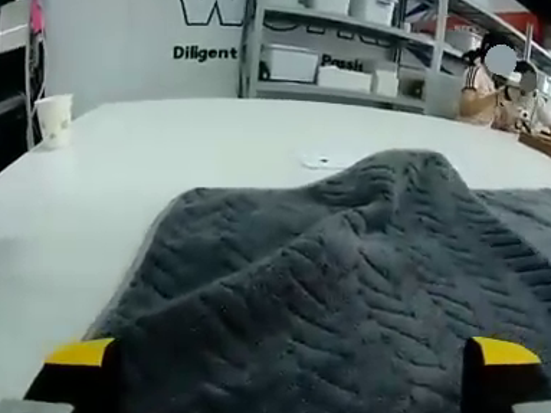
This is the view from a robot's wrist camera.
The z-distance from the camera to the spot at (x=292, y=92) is 237.2 cm.
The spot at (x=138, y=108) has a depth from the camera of 70.9 cm.
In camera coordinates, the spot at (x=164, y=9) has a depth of 197.9 cm.
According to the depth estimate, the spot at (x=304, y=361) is 12.9 cm from the camera.
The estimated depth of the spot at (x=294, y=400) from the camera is 11.0 cm.
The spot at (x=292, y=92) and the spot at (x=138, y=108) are 186.2 cm apart.
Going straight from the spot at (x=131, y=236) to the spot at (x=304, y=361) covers 15.8 cm.
